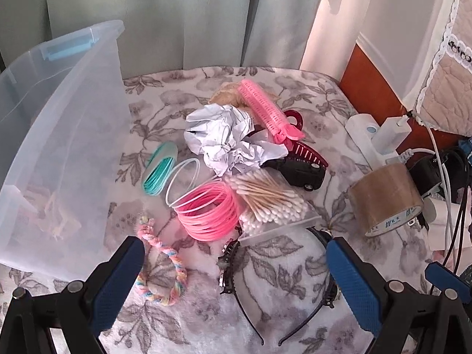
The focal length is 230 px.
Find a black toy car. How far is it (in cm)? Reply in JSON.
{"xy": [303, 174], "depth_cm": 26.0}
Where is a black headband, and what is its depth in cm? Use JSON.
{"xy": [226, 265], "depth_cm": 21.8}
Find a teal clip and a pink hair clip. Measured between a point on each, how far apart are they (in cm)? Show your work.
Teal clip: at (159, 169), depth ≈ 22.7 cm
Pink hair clip: at (268, 110), depth ≈ 25.7 cm
Offset across the image ≈ 13.7 cm
Depth offset = 25.7 - 22.7 = 3.0 cm
Distance = √(offset across the image² + depth offset²) = √(13.7² + 3.0²) = 14.0 cm
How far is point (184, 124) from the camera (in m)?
0.327
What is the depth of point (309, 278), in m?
0.211
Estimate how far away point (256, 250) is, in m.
0.228
